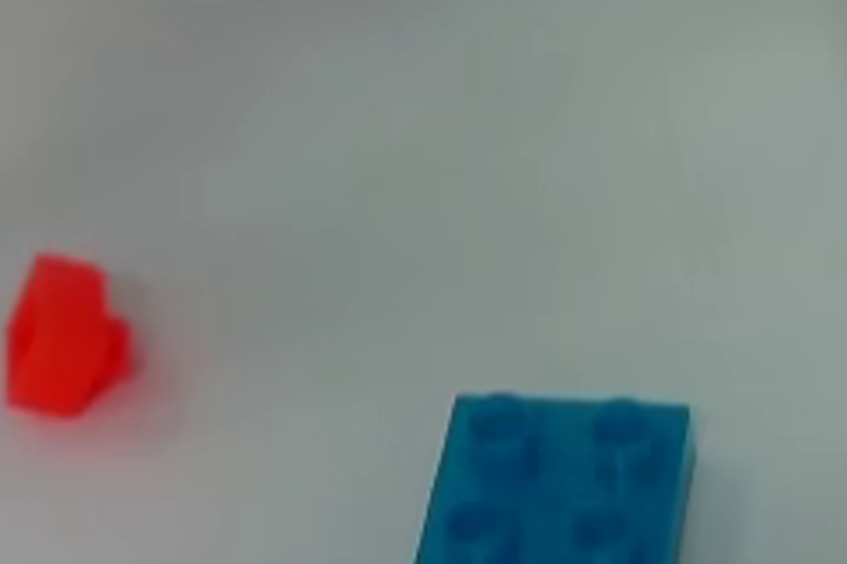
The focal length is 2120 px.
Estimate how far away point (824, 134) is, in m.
0.314
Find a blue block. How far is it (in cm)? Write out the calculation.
Location: (554, 516)
Opposite edges: (428, 509), (680, 522)
Apparent span = √((680 − 428)² + (522 − 509)²) = 252 px
True span ≈ 3.1 cm
Depth = focal length × true span ÷ apparent span = 2120 × 3.1 ÷ 252 = 26.1 cm
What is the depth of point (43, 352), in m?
0.283
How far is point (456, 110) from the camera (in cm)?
32.6
